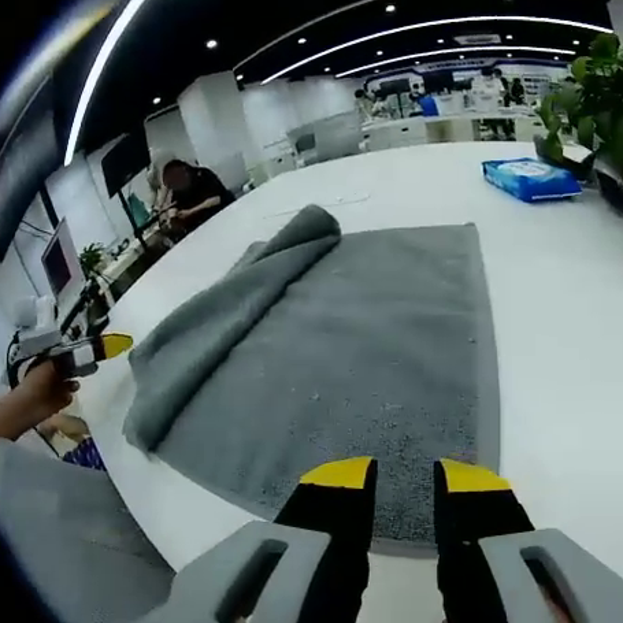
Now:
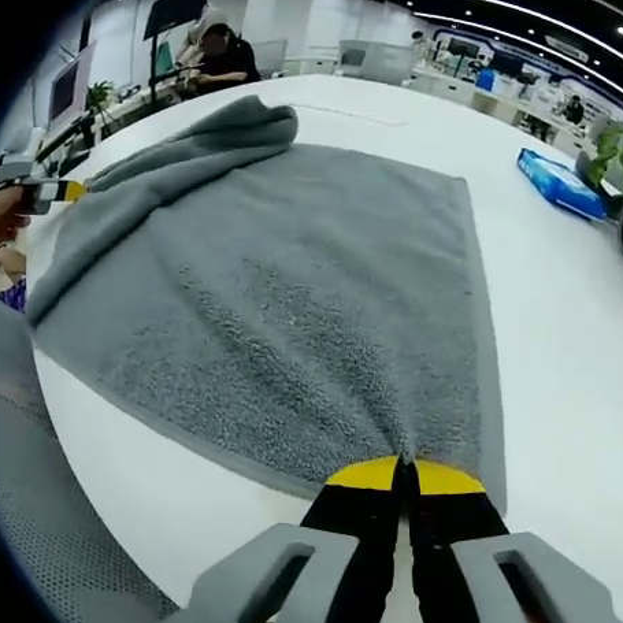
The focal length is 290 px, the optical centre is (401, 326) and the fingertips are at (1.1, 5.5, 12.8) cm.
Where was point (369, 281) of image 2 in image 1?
[398, 356]
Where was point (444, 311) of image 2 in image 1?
[457, 364]
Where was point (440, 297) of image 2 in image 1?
[454, 354]
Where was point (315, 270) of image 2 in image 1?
[357, 359]
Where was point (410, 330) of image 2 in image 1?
[430, 395]
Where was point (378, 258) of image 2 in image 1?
[398, 332]
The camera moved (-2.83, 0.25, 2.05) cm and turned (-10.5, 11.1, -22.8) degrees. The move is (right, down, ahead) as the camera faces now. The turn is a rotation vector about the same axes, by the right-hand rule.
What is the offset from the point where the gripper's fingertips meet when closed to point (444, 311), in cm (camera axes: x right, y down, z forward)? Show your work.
In image 1: (457, 364)
Lens distortion: small
With the camera's turn undone = (457, 364) rotated by (10.5, -11.1, 22.8) degrees = (393, 319)
Shift in x = 393 − 444 = -51 px
Pixels from centre = 393 − 401 = -8 px
Depth = (focal length × move right − pixels from centre × move ahead) / shift = (290 × (-2.83) − (-8) × 2.05) / (-51) = (-820.7 − (-16.4)) / (-51) = -804.3 / (-51) = 15.8 cm
Right of the camera = (x − centre x) × depth / focal length = (444 − 401) × 15.8 / 290 = 2.3 cm
Down from the camera = (y − centre y) × depth / focal length = (311 − 326) × 15.8 / 290 = -0.8 cm
From the fingertips = (right, down, depth) − fingertips = (2.3, -0.8, 15.8) − (1.1, 5.5, 12.8) = (1.2, -6.3, 3.0) cm
Would the fingertips close on that exact spot? no
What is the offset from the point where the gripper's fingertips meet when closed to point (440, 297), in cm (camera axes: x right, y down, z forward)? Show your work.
In image 1: (454, 354)
Lens distortion: small
With the camera's turn undone = (454, 354) rotated by (10.5, -11.1, 22.8) degrees = (394, 309)
Shift in x = 394 − 440 = -46 px
Pixels from centre = 394 − 401 = -7 px
Depth = (focal length × move right − pixels from centre × move ahead) / shift = (290 × (-2.83) − (-7) × 2.05) / (-46) = (-820.7 − (-14.35)) / (-46) = -806.35 / (-46) = 17.5 cm
Right of the camera = (x − centre x) × depth / focal length = (440 − 401) × 17.5 / 290 = 2.4 cm
Down from the camera = (y − centre y) × depth / focal length = (297 − 326) × 17.5 / 290 = -1.8 cm
From the fingertips = (right, down, depth) − fingertips = (2.4, -1.8, 17.5) − (1.1, 5.5, 12.8) = (1.3, -7.3, 4.7) cm
Would the fingertips close on that exact spot? no
